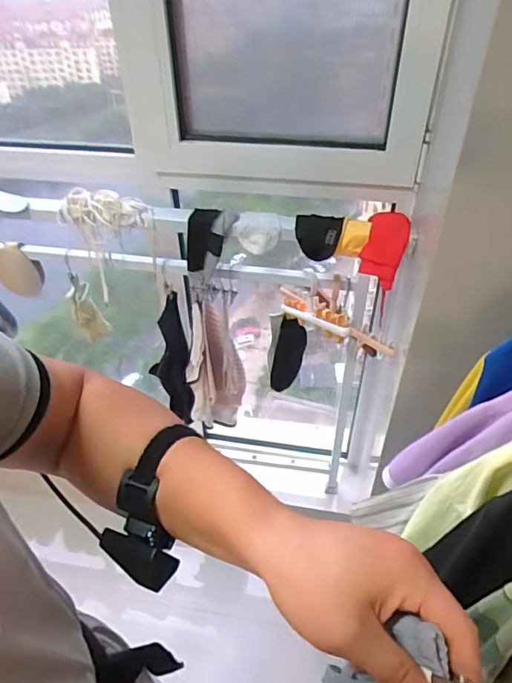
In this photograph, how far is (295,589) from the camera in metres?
0.30

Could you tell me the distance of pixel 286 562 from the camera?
0.30m

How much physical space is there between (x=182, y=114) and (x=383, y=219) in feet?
1.52

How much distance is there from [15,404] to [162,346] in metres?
0.91

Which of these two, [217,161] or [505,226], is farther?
[217,161]

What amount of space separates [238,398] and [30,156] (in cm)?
78.3

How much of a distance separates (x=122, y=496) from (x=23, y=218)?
0.88 metres

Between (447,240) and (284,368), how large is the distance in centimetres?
63.7

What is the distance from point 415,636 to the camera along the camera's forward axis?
0.29 meters

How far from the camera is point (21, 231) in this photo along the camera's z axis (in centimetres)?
110.8

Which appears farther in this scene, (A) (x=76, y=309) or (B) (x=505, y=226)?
(A) (x=76, y=309)

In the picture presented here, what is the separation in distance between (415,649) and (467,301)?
2.125ft

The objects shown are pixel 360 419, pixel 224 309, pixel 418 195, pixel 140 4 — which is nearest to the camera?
pixel 140 4

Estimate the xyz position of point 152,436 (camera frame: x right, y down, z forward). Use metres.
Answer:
(-0.088, 0.081, 0.410)

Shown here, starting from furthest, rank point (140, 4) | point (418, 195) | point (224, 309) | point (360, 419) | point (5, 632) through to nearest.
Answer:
point (360, 419) > point (224, 309) > point (418, 195) > point (140, 4) > point (5, 632)

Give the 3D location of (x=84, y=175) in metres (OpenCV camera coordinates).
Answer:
(-0.390, -0.378, 1.106)

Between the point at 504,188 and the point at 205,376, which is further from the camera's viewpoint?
the point at 205,376

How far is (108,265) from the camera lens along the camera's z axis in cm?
113.9

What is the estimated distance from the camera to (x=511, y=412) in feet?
1.62

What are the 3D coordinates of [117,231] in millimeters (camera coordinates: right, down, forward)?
(-294, -233, 1031)

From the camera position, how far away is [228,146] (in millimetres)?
998

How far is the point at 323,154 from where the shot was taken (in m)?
0.96

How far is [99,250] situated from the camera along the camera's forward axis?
1113 mm
